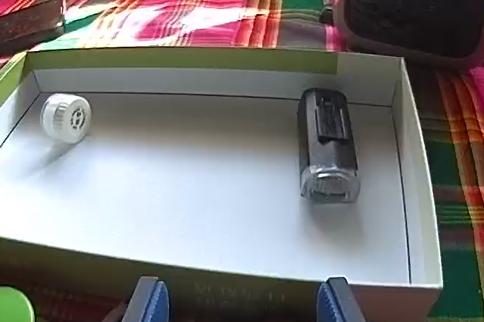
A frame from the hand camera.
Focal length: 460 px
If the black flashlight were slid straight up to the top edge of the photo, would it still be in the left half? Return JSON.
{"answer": "no"}
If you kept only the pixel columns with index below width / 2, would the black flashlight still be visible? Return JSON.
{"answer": "no"}
